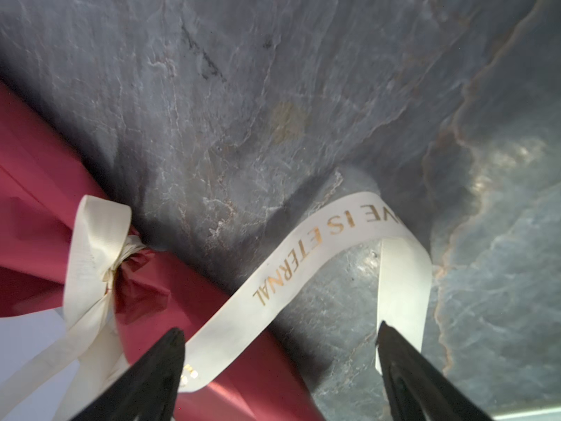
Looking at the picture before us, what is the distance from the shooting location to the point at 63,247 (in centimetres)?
18.2

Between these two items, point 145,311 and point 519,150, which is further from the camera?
point 145,311

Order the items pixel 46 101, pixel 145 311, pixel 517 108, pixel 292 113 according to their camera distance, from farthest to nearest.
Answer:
pixel 46 101, pixel 145 311, pixel 292 113, pixel 517 108

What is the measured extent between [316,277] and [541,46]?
0.138 meters

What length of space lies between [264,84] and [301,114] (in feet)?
0.078

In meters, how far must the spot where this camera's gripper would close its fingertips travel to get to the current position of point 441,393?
0.054

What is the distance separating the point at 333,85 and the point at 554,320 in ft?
0.457

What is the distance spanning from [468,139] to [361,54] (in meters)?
0.053

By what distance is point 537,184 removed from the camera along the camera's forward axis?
8.7 cm

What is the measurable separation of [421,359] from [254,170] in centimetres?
11.3

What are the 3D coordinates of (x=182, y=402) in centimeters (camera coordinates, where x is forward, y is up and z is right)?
(18.1, -13.3, -7.3)

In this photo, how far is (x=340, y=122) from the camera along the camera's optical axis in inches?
4.30

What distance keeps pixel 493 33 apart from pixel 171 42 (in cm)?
14.7

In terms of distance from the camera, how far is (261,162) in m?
0.139

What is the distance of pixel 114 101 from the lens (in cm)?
17.3

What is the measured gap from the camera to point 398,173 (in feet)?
0.352

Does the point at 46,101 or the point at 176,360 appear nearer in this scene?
the point at 176,360

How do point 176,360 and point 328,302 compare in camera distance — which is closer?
point 176,360

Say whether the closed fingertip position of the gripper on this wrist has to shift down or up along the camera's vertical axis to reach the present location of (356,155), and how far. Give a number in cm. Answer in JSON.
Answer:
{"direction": "up", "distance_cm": 7.2}

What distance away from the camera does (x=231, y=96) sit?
12.9 cm

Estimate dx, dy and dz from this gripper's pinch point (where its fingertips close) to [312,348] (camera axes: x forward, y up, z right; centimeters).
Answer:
(9.6, -5.6, 2.6)

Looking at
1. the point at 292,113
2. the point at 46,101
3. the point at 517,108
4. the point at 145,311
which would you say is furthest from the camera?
the point at 46,101

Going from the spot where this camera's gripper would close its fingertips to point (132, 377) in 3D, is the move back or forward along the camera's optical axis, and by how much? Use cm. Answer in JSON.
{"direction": "back", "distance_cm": 2.9}

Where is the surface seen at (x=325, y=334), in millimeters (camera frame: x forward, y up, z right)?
(179, -86, 34)

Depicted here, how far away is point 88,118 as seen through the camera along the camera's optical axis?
0.197 meters

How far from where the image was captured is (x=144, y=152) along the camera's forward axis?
183mm

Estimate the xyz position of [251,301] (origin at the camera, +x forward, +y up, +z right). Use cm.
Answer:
(13.7, -4.8, -1.6)
